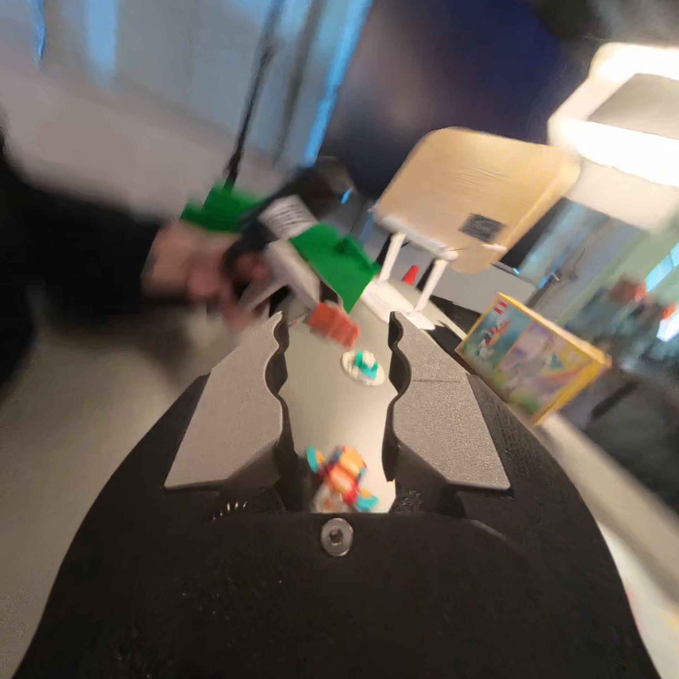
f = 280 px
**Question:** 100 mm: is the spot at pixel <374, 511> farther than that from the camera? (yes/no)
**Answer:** yes

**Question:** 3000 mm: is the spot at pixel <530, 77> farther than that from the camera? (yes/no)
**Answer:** no

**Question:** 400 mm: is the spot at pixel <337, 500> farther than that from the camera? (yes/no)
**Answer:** no

